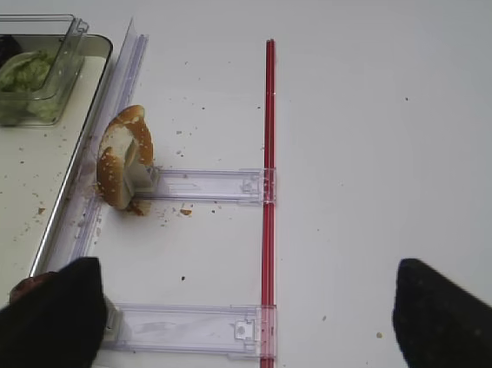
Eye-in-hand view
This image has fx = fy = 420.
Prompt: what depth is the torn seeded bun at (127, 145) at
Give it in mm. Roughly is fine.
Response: 340

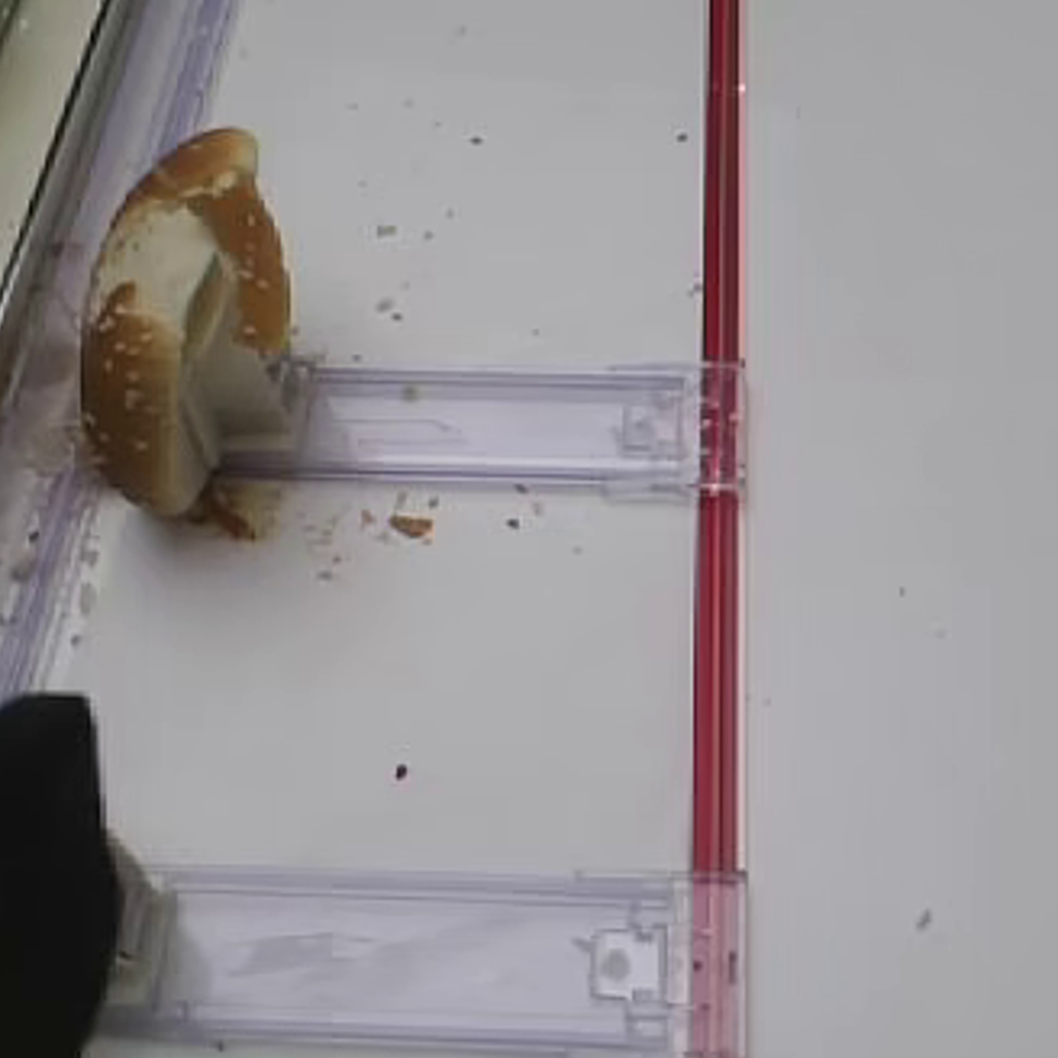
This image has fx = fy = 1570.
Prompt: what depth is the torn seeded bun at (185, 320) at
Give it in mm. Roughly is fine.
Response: 336

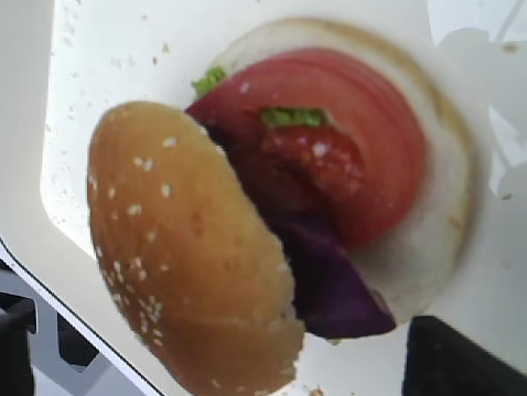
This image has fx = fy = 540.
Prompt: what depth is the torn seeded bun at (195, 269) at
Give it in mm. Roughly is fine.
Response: 118

